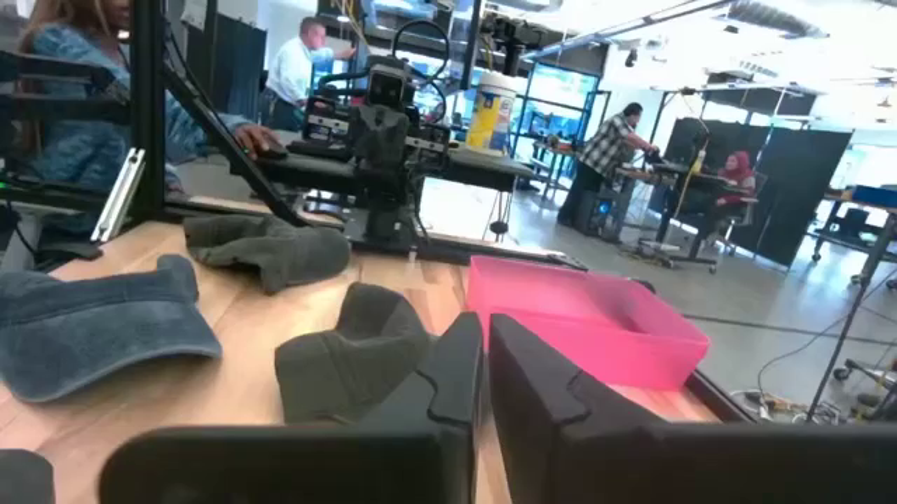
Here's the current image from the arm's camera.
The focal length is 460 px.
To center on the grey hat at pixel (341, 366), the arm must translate left.
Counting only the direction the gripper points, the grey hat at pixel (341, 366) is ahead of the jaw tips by 0.214 meters.
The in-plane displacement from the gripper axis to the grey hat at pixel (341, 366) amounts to 0.095 meters left and 0.155 meters down.
